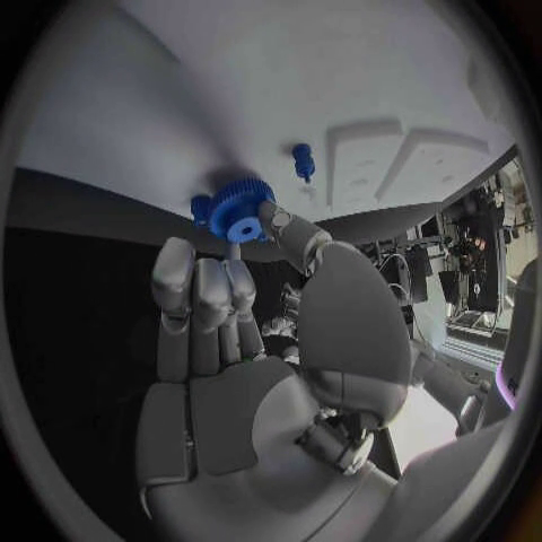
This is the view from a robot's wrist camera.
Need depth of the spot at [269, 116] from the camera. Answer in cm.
6.8cm
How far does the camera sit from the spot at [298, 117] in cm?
7.0cm
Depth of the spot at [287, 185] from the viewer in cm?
13.9cm
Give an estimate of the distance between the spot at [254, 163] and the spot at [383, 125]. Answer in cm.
9.4cm
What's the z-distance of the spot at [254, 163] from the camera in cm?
10.4cm
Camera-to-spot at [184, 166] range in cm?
9.1cm
